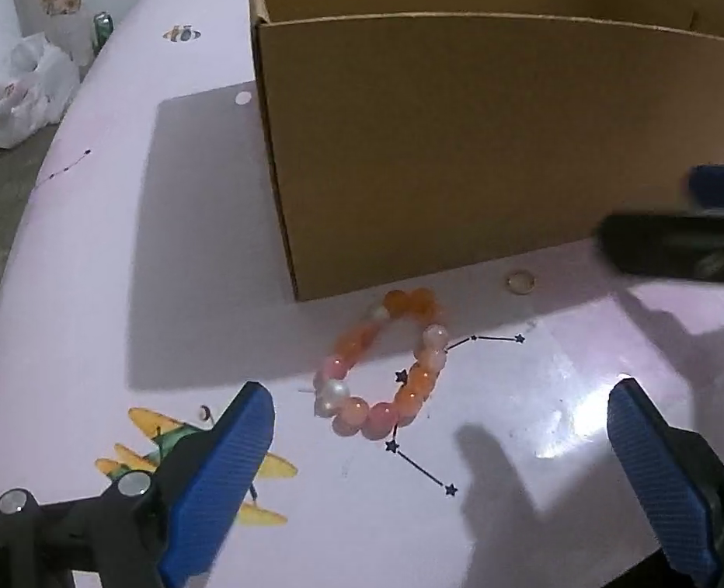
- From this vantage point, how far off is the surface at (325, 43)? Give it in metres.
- Approximately 0.11m
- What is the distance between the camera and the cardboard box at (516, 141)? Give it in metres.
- Approximately 0.15m
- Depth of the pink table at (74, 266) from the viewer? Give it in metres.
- Approximately 0.21m
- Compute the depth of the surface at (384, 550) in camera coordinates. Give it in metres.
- Approximately 0.13m
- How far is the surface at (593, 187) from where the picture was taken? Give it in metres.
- Approximately 0.18m
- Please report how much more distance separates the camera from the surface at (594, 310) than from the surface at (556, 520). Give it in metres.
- Approximately 0.05m
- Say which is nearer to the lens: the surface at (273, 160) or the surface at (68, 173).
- The surface at (273, 160)
